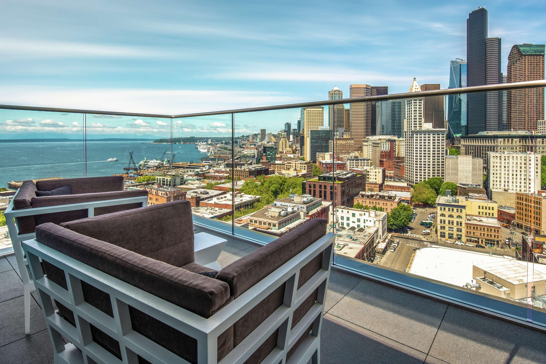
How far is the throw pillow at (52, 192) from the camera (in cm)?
245.3
